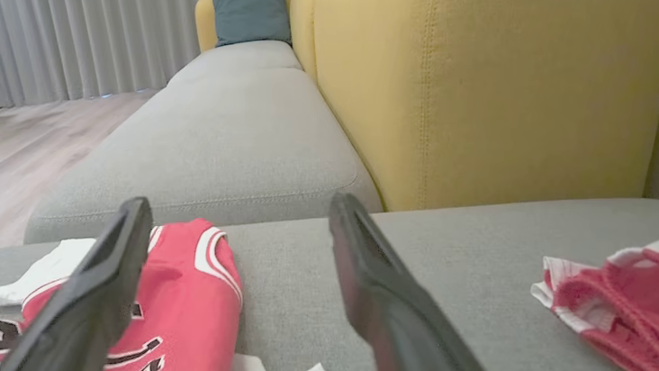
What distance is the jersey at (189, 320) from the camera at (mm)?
252 mm.
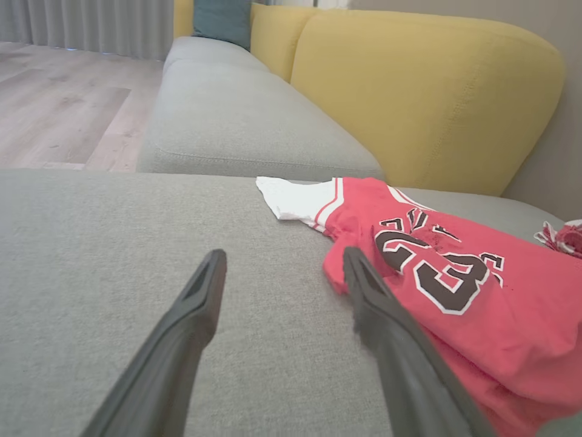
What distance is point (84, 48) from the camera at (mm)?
2916 mm.
